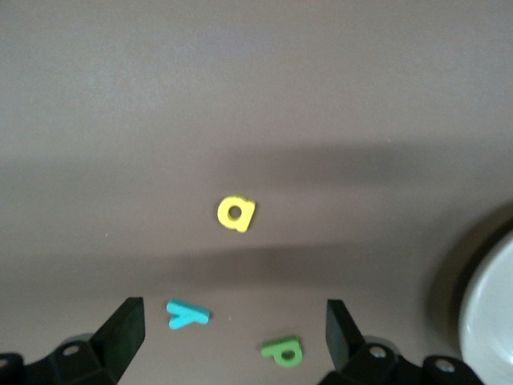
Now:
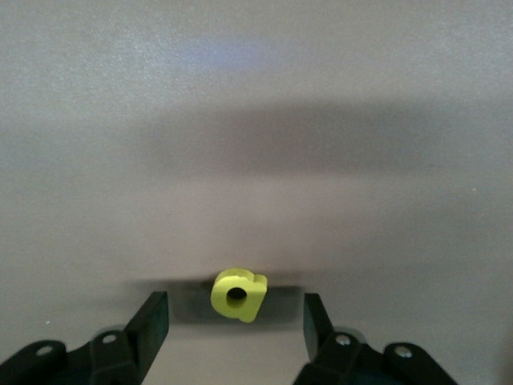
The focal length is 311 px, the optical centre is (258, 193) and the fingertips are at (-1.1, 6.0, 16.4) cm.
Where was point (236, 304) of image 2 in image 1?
[234, 218]
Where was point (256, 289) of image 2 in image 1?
[248, 205]
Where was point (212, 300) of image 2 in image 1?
[216, 214]
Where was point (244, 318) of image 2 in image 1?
[240, 227]
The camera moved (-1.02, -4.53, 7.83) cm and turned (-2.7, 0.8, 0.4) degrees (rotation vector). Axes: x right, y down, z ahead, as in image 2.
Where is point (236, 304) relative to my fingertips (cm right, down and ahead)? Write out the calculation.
Same point in image 1: (234, 218)
Lens distortion: small
Corrected for the turn = (234, 218) rotated by (2.7, -0.8, -0.4) degrees = (230, 203)
Parallax in y = 203 - 304 = -101 px
Pixels from centre = 203 - 193 = 10 px
Depth = (focal length * move down - pixels from centre * move ahead) / parallax = (311 * (-4.53) - 10 * 7.83) / (-101) = (-1408.83 - 78.3) / (-101) = -1487.13 / (-101) = 14.7 cm
Right of the camera = (x - centre x) * depth / focal length = (236 - 258) * 14.7 / 311 = -1.0 cm
Down from the camera = (y - centre y) * depth / focal length = (304 - 193) * 14.7 / 311 = 5.2 cm
From the fingertips = (right, down, depth) - fingertips = (-1.0, 5.2, 14.7) - (-1.1, 6.0, 16.4) = (0.1, -0.8, -1.7) cm
Is that point where the fingertips would close? yes
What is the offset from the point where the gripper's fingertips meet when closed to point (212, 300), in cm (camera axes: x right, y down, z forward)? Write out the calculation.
Same point in image 1: (216, 214)
Lens distortion: small
Corrected for the turn = (216, 214) rotated by (2.7, -0.8, -0.4) degrees = (212, 200)
Parallax in y = 200 - 300 = -100 px
Pixels from centre = 200 - 193 = 7 px
Depth = (focal length * move down - pixels from centre * move ahead) / parallax = (311 * (-4.53) - 7 * 7.83) / (-100) = (-1408.83 - 54.81) / (-100) = -1463.64 / (-100) = 14.6 cm
Right of the camera = (x - centre x) * depth / focal length = (212 - 258) * 14.6 / 311 = -2.2 cm
Down from the camera = (y - centre y) * depth / focal length = (300 - 193) * 14.6 / 311 = 5.0 cm
From the fingertips = (right, down, depth) - fingertips = (-2.2, 5.0, 14.6) - (-1.1, 6.0, 16.4) = (-1.1, -1.0, -1.8) cm
Is that point where the fingertips would close? maybe
